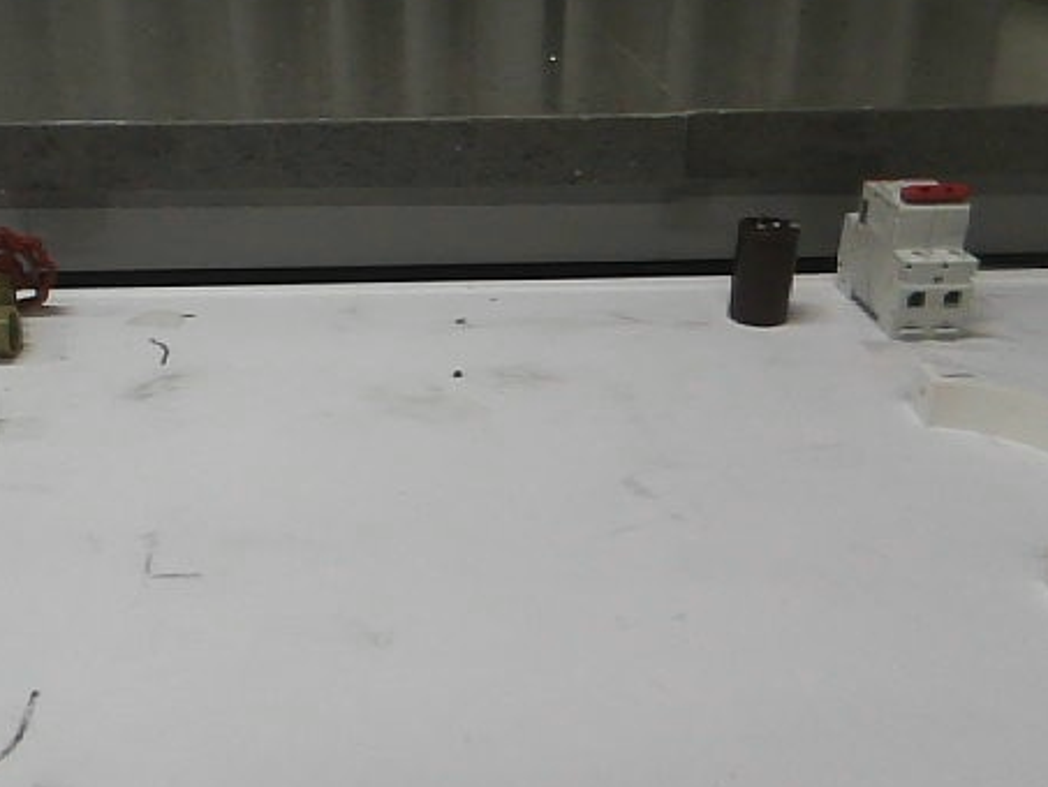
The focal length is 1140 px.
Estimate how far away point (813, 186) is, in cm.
63.9
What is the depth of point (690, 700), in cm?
34.3
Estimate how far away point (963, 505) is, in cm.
43.7
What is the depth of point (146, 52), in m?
1.252
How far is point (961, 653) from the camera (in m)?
0.361
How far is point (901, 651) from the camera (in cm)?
36.1
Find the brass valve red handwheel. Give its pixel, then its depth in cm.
(3, 269), 60.0 cm
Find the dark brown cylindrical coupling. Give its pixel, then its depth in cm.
(762, 248), 57.6 cm
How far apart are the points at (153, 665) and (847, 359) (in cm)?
37.5
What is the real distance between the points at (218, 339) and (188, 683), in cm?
27.0
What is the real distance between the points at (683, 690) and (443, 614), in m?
0.081
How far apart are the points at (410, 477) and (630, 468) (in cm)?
9.0
